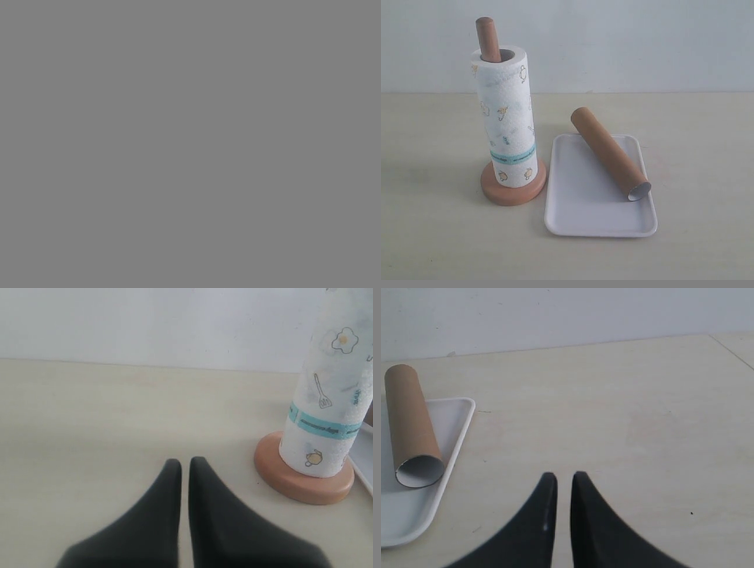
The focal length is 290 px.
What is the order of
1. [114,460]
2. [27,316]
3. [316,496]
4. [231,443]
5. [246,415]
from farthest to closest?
[27,316]
[246,415]
[231,443]
[114,460]
[316,496]

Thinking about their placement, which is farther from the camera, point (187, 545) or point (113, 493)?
point (113, 493)

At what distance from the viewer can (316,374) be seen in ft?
0.92

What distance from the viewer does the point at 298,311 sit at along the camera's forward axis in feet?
2.00

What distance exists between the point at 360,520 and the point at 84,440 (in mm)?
356

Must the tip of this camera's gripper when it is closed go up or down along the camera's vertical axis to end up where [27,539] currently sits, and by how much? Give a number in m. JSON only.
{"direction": "down", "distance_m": 0.087}

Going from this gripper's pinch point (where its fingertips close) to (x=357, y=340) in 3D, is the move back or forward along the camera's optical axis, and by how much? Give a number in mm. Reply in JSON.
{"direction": "forward", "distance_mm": 124}

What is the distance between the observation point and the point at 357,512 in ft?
1.07

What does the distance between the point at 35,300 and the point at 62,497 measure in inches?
17.17

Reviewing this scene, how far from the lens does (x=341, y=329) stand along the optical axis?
0.25m

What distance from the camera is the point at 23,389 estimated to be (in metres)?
0.53

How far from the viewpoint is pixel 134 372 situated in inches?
24.74

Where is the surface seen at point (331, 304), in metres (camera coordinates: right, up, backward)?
(0.125, 0.094, -0.248)

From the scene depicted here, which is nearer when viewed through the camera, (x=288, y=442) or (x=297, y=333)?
(x=288, y=442)

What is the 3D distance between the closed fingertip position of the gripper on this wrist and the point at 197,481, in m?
0.03

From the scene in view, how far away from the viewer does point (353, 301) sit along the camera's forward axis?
233 mm

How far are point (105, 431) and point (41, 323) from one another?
32.6 centimetres

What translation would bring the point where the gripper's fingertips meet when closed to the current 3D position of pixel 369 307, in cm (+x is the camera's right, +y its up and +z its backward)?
(14.3, 11.7, -10.8)

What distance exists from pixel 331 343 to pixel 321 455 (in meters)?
0.12

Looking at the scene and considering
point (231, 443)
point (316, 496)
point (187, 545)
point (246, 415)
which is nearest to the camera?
point (187, 545)

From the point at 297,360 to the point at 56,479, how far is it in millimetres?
565

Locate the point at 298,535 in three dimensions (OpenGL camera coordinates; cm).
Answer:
(11.6, -12.3, -29.7)

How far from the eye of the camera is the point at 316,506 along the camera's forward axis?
33.1cm

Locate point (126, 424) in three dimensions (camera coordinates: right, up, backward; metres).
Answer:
(-0.093, -0.014, -0.452)

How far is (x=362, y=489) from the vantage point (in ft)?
1.17

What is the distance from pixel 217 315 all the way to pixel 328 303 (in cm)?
37.9

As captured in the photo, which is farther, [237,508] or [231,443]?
[231,443]
